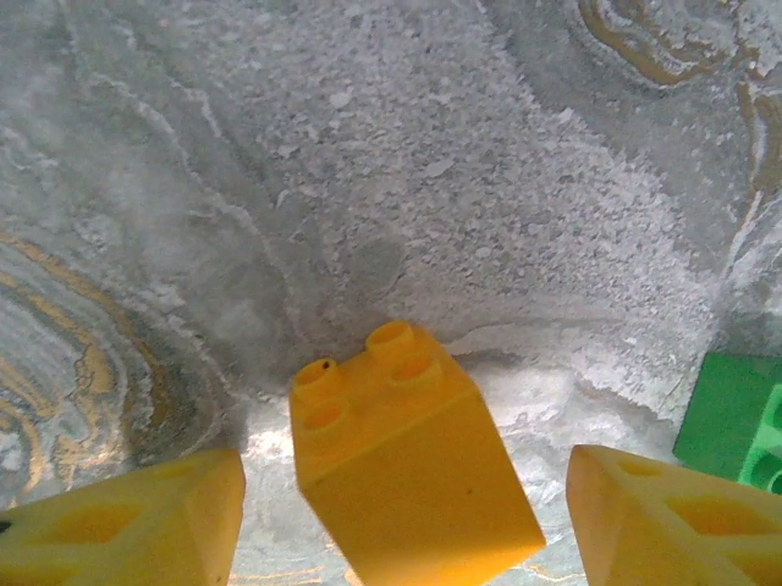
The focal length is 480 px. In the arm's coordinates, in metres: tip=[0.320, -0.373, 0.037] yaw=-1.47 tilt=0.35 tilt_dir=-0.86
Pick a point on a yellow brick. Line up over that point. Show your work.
Yellow brick: pixel (408, 469)
Going straight down, the gripper lands at: (403, 473)
Error right in the picture ≈ -0.005 m
Error up in the picture ≈ 0.013 m
Picture right, in the arm's axes = (cos(yaw), sin(yaw)) = (cos(-1.47), sin(-1.47)) = (0.101, -0.995)
Picture up, in the arm's axes = (-sin(yaw), cos(yaw)) = (0.995, 0.101)
Move = error right * picture right + error up * picture up = -0.005 * (0.101, -0.995) + 0.013 * (0.995, 0.101) = (0.012, 0.006) m
New position = tip + move = (0.320, -0.373) + (0.012, 0.006) = (0.332, -0.367) m
Distance to move = sqrt(0.012^2 + 0.006^2) = 0.013 m
Lined up before the move (within 0.02 m)? 0.013 < 0.02, so yes
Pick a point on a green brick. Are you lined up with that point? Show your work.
Green brick: pixel (739, 415)
Going straight down, the gripper lands at: (403, 473)
Error right in the picture ≈ 0.087 m
Error up in the picture ≈ -0.003 m
Picture right, in the arm's axes = (cos(yaw), sin(yaw)) = (cos(-1.47), sin(-1.47)) = (0.101, -0.995)
Picture up, in the arm's axes = (-sin(yaw), cos(yaw)) = (0.995, 0.101)
Move = error right * picture right + error up * picture up = 0.087 * (0.101, -0.995) + (-0.003) * (0.995, 0.101) = (0.006, -0.087) m
New position = tip + move = (0.320, -0.373) + (0.006, -0.087) = (0.326, -0.460) m
Distance to move = sqrt(0.006^2 + (-0.087)^2) = 0.087 m
Lined up (within 0.02 m)? 0.087 >= 0.02, so no
